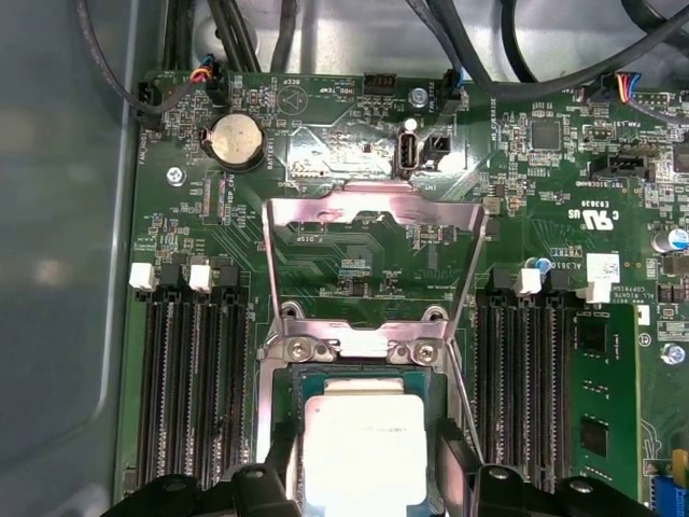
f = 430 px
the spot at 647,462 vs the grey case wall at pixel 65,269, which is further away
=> the spot at 647,462
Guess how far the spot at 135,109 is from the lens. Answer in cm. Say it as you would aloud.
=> sixteen centimetres
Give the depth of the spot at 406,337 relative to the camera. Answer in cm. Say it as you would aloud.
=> sixteen centimetres
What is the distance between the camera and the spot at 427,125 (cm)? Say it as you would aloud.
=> seventeen centimetres
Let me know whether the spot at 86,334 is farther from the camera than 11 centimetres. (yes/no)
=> yes
